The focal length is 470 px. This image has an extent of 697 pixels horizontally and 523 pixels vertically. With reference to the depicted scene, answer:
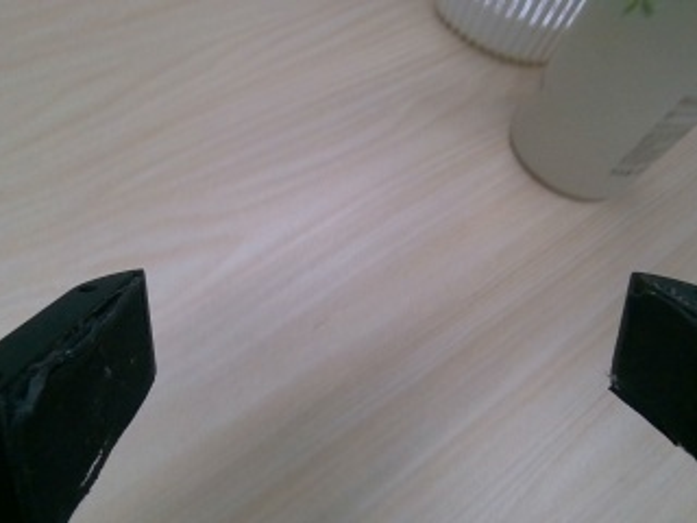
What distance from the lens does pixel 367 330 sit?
0.219 m

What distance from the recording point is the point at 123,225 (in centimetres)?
22.7

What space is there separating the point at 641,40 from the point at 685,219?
0.128 m

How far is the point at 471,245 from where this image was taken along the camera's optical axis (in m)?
0.251

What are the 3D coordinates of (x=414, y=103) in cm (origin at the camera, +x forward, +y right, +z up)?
(29.7, 4.1, 9.9)

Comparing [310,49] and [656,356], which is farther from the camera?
[310,49]

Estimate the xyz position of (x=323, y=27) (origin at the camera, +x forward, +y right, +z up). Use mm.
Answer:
(321, -17, 159)

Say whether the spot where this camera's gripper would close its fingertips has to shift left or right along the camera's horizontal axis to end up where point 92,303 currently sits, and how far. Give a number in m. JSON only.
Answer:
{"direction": "left", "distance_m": 0.049}

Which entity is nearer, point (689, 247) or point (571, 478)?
point (571, 478)

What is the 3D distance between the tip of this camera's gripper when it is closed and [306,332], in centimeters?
10.7

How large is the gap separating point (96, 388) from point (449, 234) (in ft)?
0.675

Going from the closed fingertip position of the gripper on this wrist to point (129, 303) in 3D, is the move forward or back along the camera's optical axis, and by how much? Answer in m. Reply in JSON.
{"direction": "back", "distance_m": 0.033}

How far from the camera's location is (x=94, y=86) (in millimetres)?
266

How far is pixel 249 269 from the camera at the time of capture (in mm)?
225

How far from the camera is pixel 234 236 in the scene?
23.3cm

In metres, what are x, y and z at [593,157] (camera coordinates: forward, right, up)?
(0.252, 0.130, 0.055)

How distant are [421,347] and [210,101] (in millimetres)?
184

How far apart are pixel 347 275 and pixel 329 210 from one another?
1.54 inches

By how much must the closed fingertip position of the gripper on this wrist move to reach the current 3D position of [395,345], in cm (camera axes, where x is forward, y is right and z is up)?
(10.4, 1.4, -3.1)

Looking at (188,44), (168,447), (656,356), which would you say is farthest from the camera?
(188,44)

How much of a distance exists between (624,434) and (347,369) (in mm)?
128

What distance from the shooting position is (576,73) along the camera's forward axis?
0.234m

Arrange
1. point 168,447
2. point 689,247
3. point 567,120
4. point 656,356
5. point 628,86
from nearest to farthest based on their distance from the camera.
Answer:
point 656,356 < point 168,447 < point 628,86 < point 567,120 < point 689,247

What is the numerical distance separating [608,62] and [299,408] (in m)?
0.209

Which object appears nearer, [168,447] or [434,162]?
[168,447]

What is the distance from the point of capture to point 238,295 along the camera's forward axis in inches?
8.59

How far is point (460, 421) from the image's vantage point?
0.674 ft
